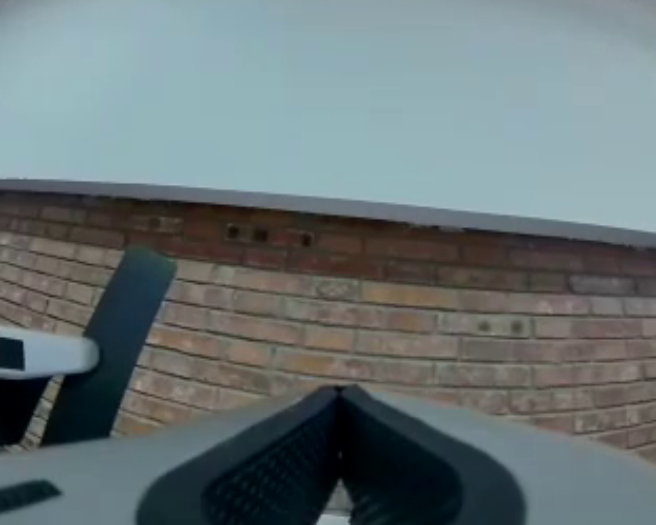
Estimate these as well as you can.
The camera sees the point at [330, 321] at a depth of 73.4 centimetres.
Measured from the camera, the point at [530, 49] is 76.3 centimetres away.
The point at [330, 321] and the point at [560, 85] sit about 93.4 centimetres from each other.
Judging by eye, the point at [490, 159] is 66.5 centimetres from the camera.
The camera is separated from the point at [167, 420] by 68.8 centimetres.
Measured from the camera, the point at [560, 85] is 71.7 centimetres away.
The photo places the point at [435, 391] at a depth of 67.1 centimetres.
